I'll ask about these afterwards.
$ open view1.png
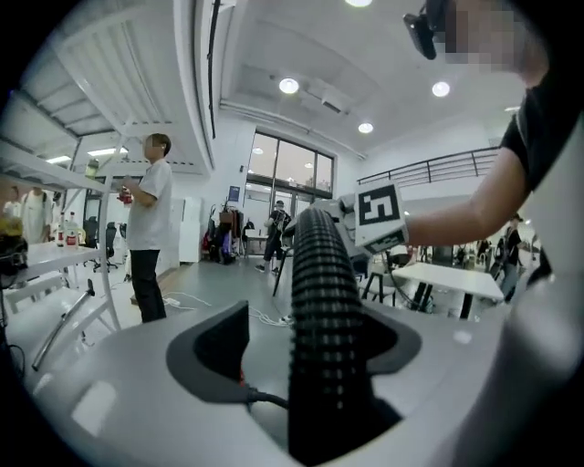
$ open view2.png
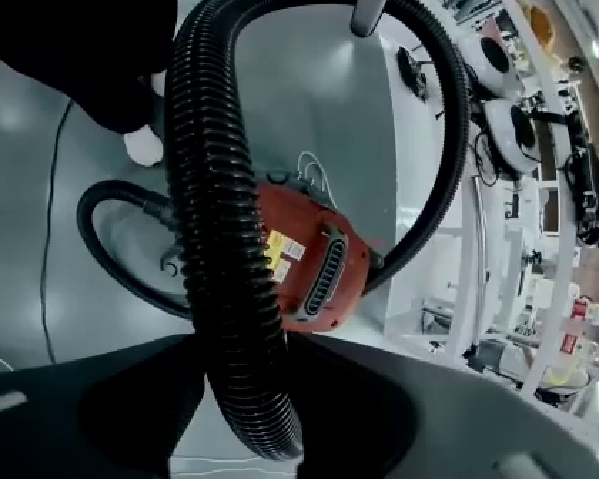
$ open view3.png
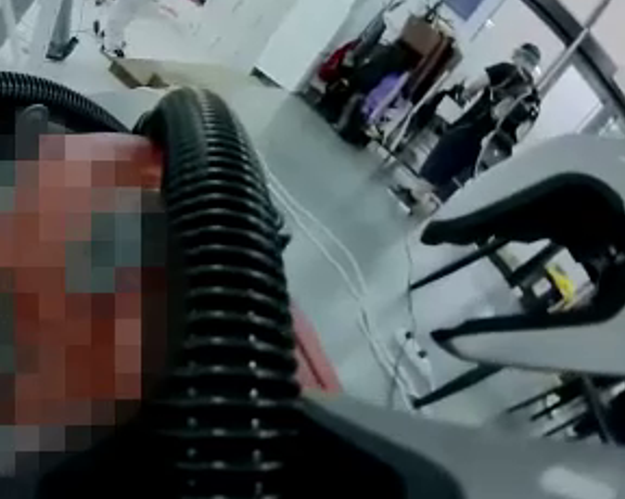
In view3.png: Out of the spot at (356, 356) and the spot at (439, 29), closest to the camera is the spot at (356, 356).
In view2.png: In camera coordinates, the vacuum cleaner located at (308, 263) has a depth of 0.31 m.
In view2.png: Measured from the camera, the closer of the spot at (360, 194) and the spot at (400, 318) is the spot at (360, 194).
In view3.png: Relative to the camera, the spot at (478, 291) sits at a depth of 2.66 m.
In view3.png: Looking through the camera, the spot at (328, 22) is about 2.88 m away.
